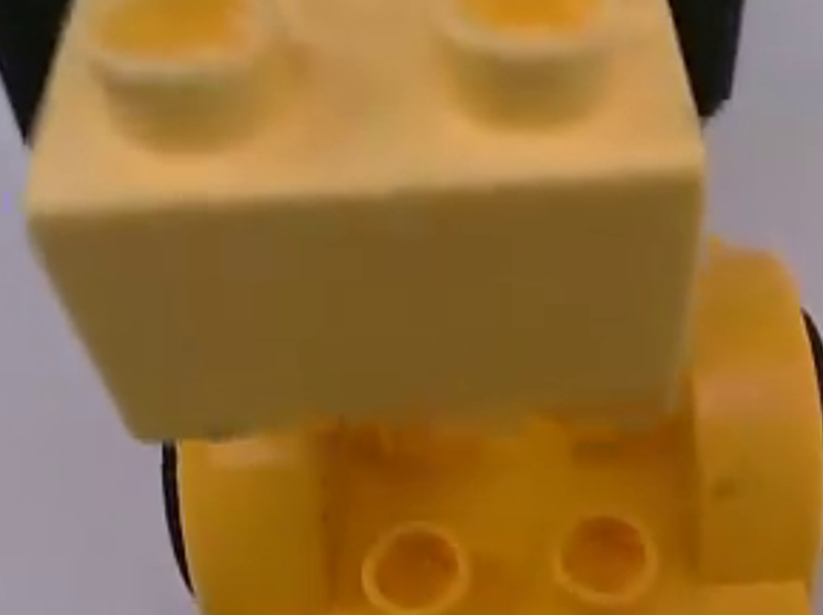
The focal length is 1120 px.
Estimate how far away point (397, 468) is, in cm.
10.2
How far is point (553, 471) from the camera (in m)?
0.102
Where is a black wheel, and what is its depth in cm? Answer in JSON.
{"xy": [821, 360], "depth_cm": 10.4}
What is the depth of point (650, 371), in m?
0.063
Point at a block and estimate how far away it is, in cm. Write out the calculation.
Position in the image: (371, 146)
Endpoints: (38, 127), (689, 103)
Span in pixels = √((689 − 38)² + (127 − 103)²) = 651 px
True span ≈ 3.1 cm
Depth = focal length × true span ÷ span in pixels = 1120 × 3.1 ÷ 651 = 5.3 cm
